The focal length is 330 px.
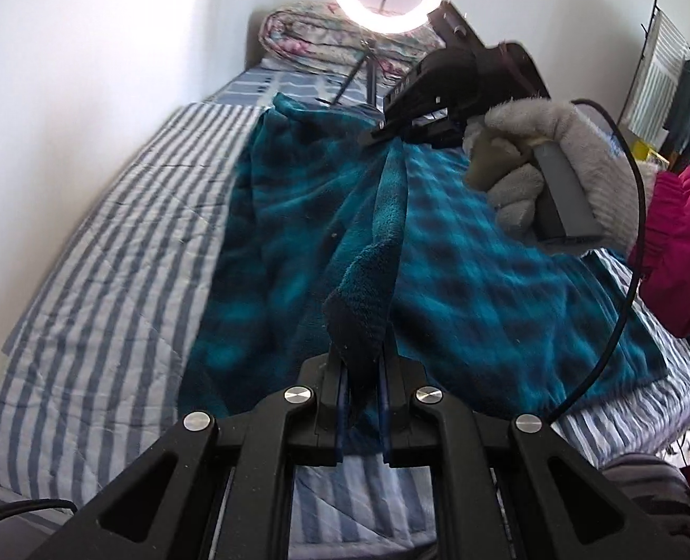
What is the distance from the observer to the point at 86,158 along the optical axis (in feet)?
1.003

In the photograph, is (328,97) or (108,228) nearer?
(108,228)

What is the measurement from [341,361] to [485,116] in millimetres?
137

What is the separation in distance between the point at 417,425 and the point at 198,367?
186 mm

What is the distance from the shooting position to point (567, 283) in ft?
1.107

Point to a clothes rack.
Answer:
[687, 96]

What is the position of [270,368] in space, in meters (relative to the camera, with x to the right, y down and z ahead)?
(-0.051, 0.061, 0.214)

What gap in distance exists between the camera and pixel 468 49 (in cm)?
13.0

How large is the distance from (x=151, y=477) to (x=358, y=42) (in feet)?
4.641

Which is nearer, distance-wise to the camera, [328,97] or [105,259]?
[105,259]

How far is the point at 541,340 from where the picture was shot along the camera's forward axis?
26.8 centimetres

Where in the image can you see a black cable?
(639, 254)

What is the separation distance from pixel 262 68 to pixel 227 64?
0.328 metres

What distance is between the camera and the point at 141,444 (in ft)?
0.548

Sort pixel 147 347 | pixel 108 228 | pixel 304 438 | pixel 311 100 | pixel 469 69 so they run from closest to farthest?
pixel 304 438, pixel 469 69, pixel 147 347, pixel 108 228, pixel 311 100

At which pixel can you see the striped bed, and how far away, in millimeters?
(111, 254), 271 millimeters

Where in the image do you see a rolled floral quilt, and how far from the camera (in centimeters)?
[306, 38], 102.0 centimeters

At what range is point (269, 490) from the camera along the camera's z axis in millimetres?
54

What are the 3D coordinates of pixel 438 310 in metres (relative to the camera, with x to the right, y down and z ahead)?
(0.080, 0.027, 0.275)

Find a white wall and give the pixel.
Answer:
(69, 48)

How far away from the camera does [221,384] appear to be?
20.4 cm

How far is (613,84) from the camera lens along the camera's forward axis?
4.983 ft
